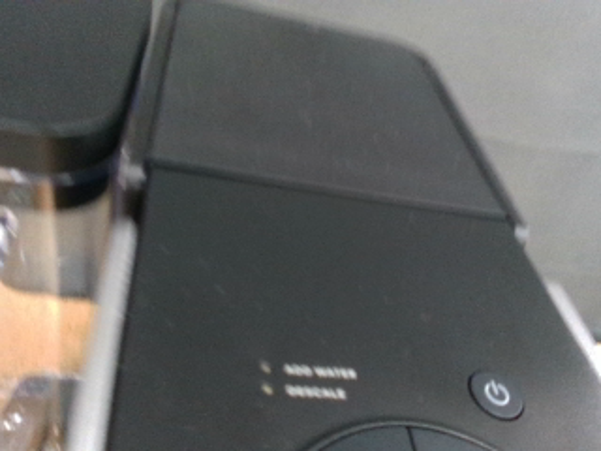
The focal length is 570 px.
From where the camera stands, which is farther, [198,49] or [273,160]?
[198,49]

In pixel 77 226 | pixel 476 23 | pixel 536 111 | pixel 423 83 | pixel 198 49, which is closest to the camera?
pixel 77 226

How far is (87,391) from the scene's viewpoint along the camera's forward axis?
0.330ft

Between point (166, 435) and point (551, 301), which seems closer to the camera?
point (166, 435)

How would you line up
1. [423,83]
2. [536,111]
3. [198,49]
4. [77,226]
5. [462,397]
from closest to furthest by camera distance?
[462,397], [77,226], [198,49], [423,83], [536,111]

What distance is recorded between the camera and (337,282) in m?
0.136

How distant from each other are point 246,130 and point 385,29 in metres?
0.278

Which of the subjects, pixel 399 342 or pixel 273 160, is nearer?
pixel 399 342

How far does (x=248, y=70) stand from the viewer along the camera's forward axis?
0.674 ft

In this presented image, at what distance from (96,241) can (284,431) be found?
0.109 meters

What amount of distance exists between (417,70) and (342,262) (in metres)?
0.135

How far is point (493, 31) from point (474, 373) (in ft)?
1.217

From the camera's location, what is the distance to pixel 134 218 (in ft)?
0.455

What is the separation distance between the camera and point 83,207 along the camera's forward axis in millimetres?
173

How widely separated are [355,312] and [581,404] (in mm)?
53

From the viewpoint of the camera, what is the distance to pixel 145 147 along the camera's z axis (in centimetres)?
15.6

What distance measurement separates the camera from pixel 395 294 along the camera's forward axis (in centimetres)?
13.8

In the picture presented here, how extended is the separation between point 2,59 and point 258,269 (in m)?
0.103

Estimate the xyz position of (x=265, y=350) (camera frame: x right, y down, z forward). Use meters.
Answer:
(-0.009, 0.025, 0.116)

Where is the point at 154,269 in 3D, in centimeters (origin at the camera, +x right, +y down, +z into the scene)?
(-3.3, 1.0, 12.4)

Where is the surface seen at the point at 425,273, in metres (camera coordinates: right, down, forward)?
(0.030, 0.012, 0.147)

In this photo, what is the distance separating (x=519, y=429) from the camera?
0.118 m

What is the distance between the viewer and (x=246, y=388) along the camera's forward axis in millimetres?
109
